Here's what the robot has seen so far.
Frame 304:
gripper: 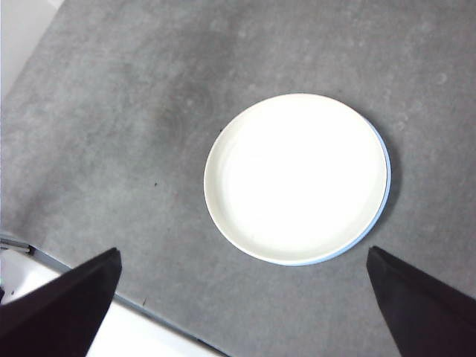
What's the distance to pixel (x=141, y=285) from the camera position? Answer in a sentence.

The distance from the camera to pixel (x=141, y=285) is 43.1 centimeters.

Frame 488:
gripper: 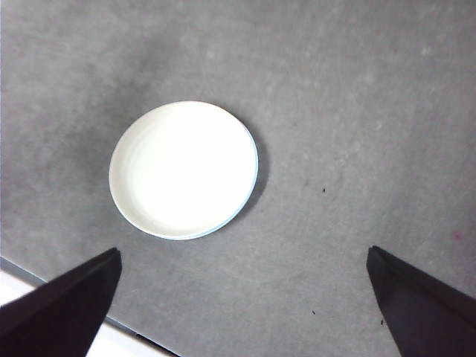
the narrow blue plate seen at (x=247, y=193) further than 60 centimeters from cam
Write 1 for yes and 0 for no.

0

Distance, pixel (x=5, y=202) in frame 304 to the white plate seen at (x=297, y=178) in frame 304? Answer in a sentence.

The estimated distance from the white plate seen at (x=297, y=178) in frame 304 to pixel (x=5, y=202) in frame 304 is 52.0 centimeters.

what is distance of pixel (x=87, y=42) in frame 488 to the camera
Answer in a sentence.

From where the picture was taken, pixel (x=87, y=42) in frame 488 is about 62.6 centimeters away.

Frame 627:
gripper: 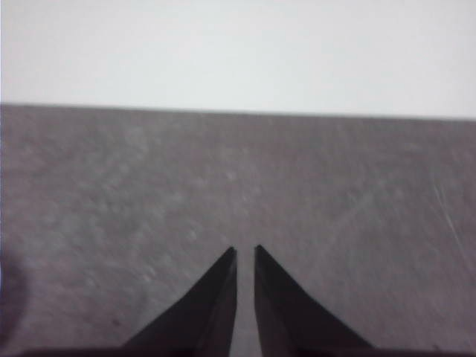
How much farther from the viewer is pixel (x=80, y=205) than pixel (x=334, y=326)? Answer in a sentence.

Relative to pixel (x=334, y=326), pixel (x=80, y=205) is further back by 33.7 centimeters.

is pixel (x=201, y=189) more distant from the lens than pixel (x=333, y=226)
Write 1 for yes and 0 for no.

1

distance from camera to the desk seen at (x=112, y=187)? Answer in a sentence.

The z-distance from the camera to the desk seen at (x=112, y=187) is 44.8 centimeters.

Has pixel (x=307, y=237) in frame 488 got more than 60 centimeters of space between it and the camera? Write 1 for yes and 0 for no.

0

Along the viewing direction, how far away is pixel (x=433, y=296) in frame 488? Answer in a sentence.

Looking through the camera, pixel (x=433, y=296) in frame 488 is about 8.5 centimeters away.

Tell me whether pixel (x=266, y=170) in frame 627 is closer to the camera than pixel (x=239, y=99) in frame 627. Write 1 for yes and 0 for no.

1

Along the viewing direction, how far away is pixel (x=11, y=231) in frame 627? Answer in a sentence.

Along the camera's viewing axis, pixel (x=11, y=231) in frame 627 is 36.4 centimeters out.

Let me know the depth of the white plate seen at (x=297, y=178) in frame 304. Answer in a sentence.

Measured from the camera, the white plate seen at (x=297, y=178) in frame 304 is 39.6 centimeters away.

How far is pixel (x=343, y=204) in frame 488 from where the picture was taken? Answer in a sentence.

Seen from the camera, pixel (x=343, y=204) in frame 488 lies at a depth of 42.9 centimeters.

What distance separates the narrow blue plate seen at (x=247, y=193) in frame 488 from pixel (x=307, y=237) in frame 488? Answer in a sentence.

The straight-line distance between the narrow blue plate seen at (x=247, y=193) in frame 488 and pixel (x=307, y=237) in frame 488 is 9.5 centimeters.

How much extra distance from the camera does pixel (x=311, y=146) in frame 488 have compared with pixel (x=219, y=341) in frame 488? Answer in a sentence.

The extra depth of pixel (x=311, y=146) in frame 488 over pixel (x=219, y=341) in frame 488 is 6.9 centimeters.

